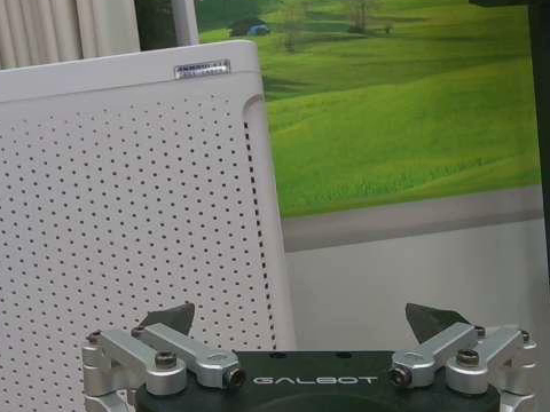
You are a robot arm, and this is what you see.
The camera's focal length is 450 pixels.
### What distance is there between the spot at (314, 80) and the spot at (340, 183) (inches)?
10.0 inches

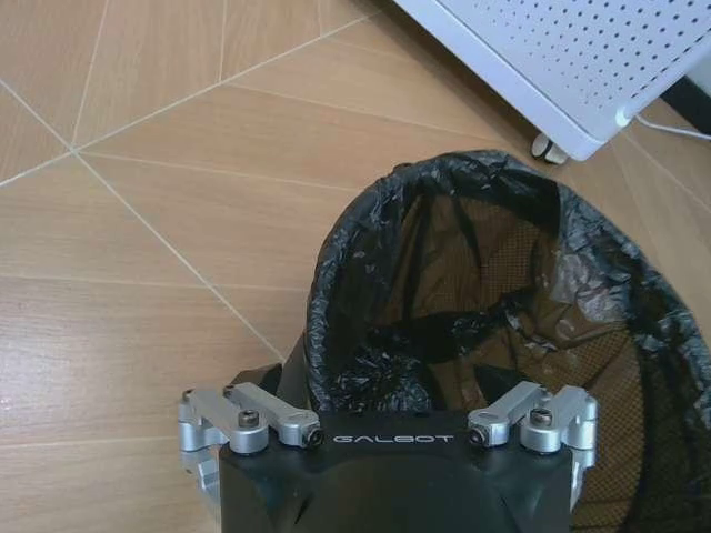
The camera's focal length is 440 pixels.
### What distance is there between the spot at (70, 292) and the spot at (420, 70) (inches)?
23.7 inches

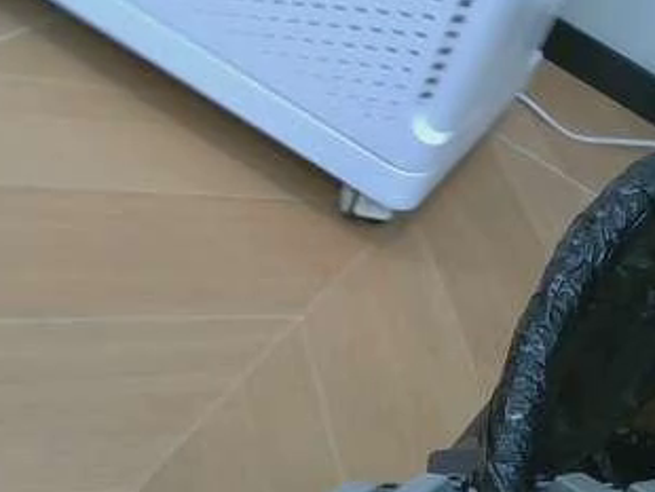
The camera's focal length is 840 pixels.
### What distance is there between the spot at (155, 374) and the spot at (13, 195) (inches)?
8.0 inches

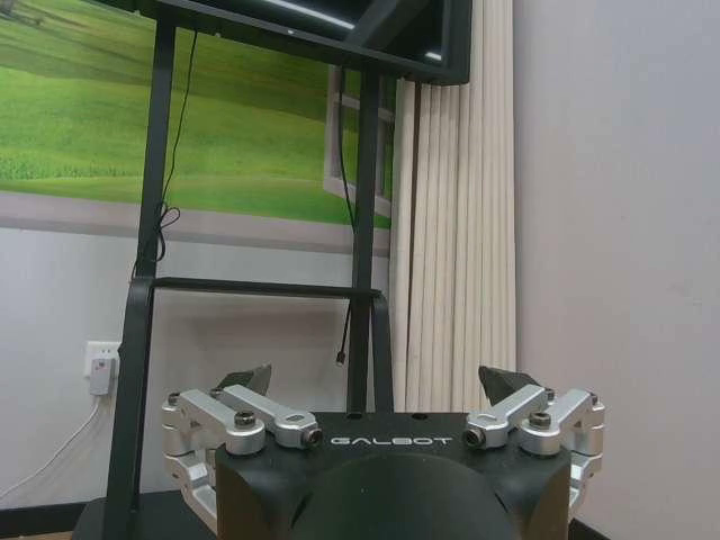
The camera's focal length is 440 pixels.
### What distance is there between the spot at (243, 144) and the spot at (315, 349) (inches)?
23.1 inches

